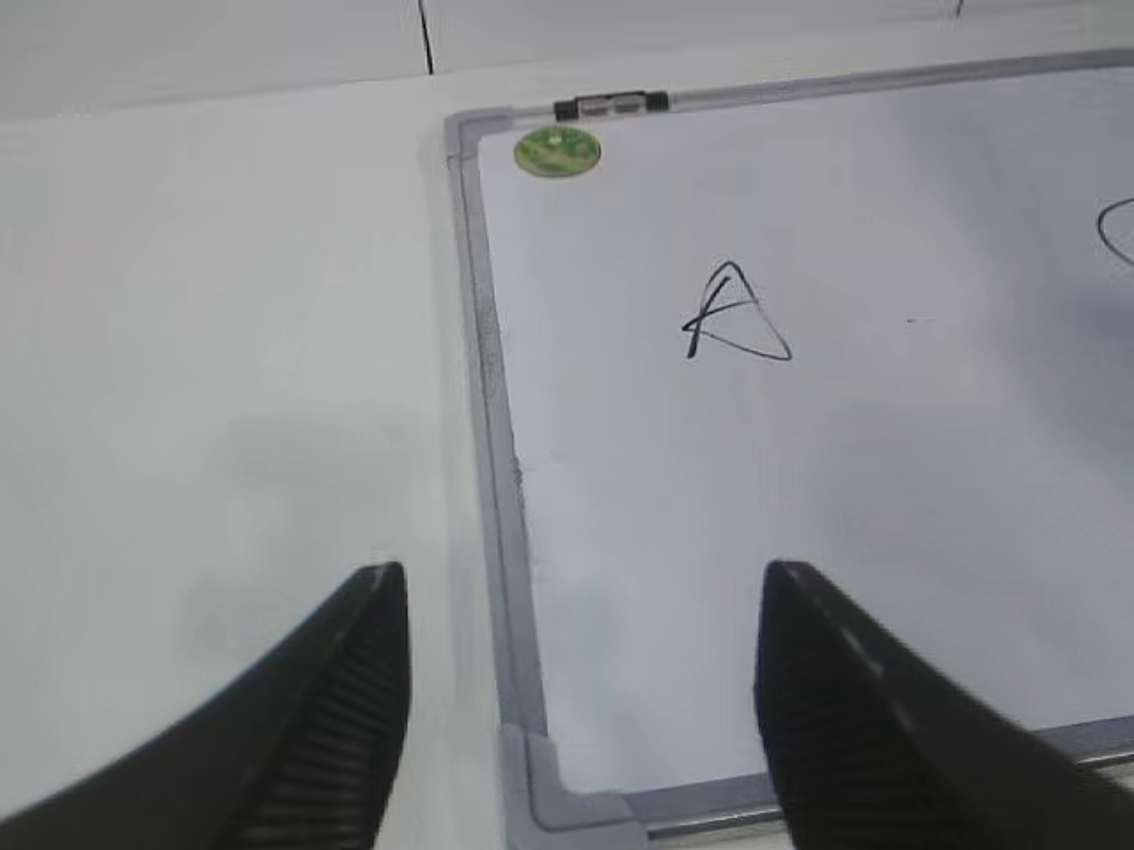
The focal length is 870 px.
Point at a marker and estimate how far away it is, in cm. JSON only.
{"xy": [612, 108], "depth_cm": 46.0}
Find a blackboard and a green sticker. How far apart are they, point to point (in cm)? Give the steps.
Blackboard: at (488, 355), depth ≈ 36.9 cm
Green sticker: at (557, 153), depth ≈ 44.1 cm
Offset in the image plane ≈ 10.9 cm
Depth offset = 44.1 - 36.9 = 7.2 cm
Total distance = √(offset in the image plane² + depth offset²) = √(10.9² + 7.2²) = 13.1 cm
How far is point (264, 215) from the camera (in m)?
0.43
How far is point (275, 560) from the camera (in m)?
0.32
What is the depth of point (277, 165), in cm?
44.7
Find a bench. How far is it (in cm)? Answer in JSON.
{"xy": [211, 317], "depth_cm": 38.9}
